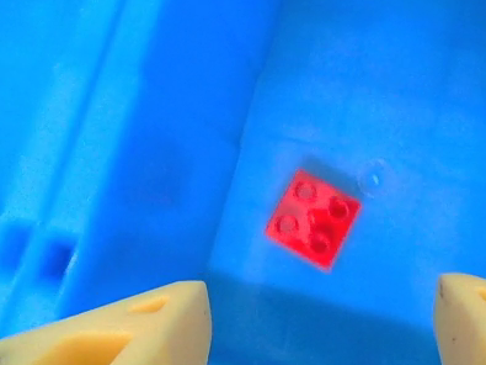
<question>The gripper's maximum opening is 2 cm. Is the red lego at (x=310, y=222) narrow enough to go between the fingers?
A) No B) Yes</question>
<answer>A</answer>
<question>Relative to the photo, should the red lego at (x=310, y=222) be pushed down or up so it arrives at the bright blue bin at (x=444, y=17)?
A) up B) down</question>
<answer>A</answer>
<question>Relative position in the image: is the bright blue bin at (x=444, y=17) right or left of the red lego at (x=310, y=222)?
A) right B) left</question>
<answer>A</answer>
